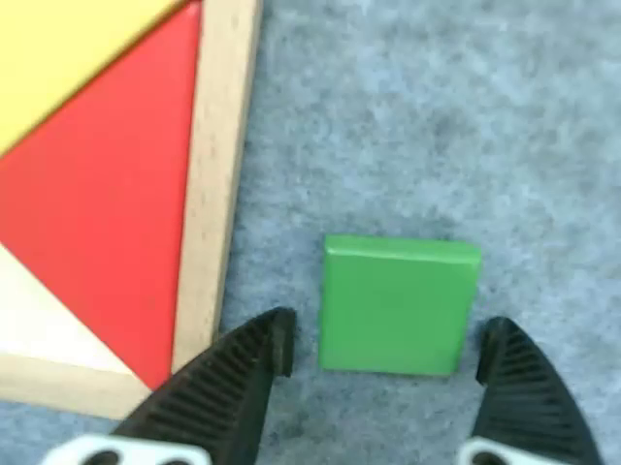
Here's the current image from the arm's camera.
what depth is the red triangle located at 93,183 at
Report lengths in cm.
9.3 centimetres.
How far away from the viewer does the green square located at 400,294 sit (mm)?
101 millimetres.
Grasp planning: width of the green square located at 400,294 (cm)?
3.4 centimetres.
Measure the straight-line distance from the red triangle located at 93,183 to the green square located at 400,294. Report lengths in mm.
71 millimetres.
